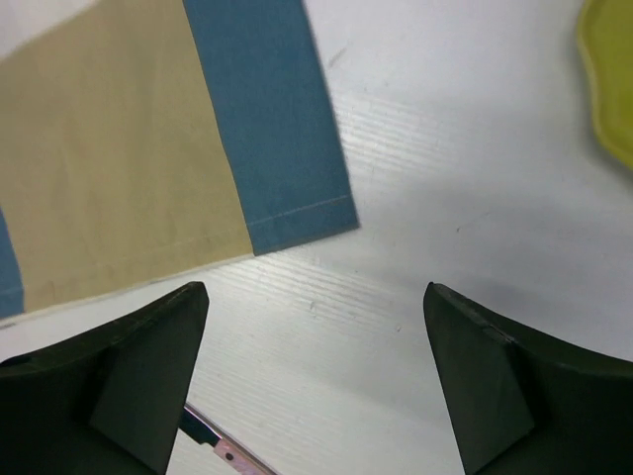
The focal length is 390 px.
Input: Along the gripper's pointing direction, how far is the fingertip plane from the green plate near x=605, y=22? Use a full sentence.
Output: The remaining forward travel before the fingers are even with the green plate near x=605, y=22 is 12 centimetres.
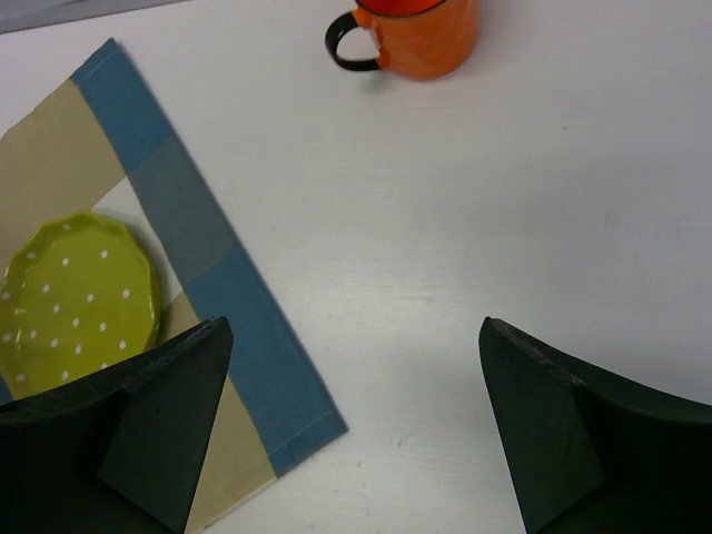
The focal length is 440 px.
Input: Along the gripper's pointing direction, how far is the fingertip plane from the mug near x=424, y=38? Use a full sentence.
Output: The remaining forward travel before the fingers are even with the mug near x=424, y=38 is 24 centimetres.
